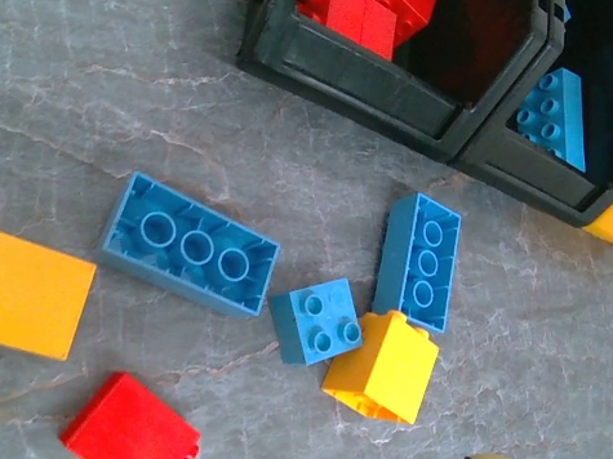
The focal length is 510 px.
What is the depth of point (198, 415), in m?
0.207
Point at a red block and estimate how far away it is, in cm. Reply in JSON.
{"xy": [125, 433], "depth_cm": 17.8}
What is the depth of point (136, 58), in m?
0.209
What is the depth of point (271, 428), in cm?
22.3
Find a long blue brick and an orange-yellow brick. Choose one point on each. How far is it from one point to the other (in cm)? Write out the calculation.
Long blue brick: pixel (163, 237), depth ~ 19.2 cm
Orange-yellow brick: pixel (381, 378), depth ~ 21.6 cm
Gap across the image ~ 10.5 cm
Depth gap = 21.6 - 19.2 = 2.4 cm
Distance = sqrt(gap across the image**2 + depth gap**2) = sqrt(10.5**2 + 2.4**2) = 10.8 cm
